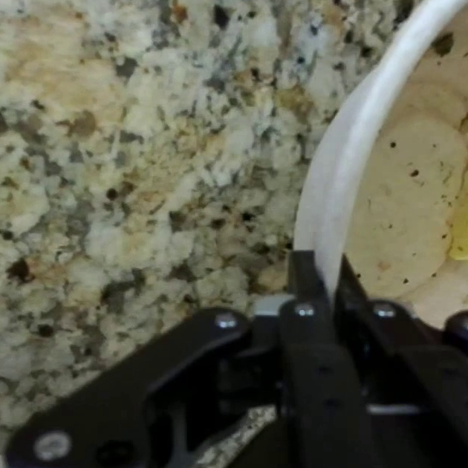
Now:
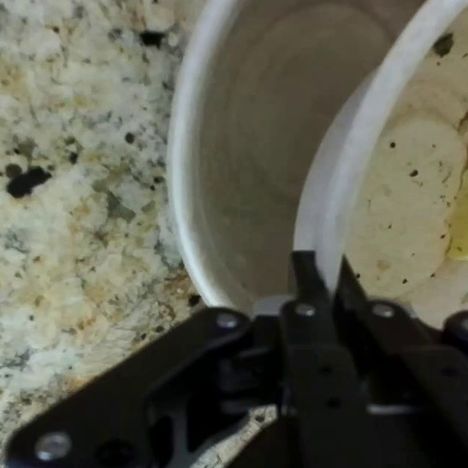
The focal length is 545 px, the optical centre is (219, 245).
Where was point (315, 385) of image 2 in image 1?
on the gripper
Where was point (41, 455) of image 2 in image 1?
on the gripper
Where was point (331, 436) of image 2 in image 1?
on the gripper
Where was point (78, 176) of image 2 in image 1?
out of view
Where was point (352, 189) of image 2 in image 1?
moved
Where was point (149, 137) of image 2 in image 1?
out of view
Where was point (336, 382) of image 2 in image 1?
on the gripper
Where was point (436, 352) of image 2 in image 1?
on the gripper
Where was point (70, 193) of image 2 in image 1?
out of view
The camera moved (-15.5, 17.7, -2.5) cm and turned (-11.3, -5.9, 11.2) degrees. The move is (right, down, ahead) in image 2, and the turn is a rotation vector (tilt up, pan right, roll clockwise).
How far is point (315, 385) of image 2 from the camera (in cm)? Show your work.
Match in image 1: it moves with the camera, so can't triangulate
Estimated depth ≈ 9.3 cm
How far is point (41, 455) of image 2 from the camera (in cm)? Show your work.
Match in image 1: it moves with the camera, so can't triangulate
Estimated depth ≈ 8.3 cm
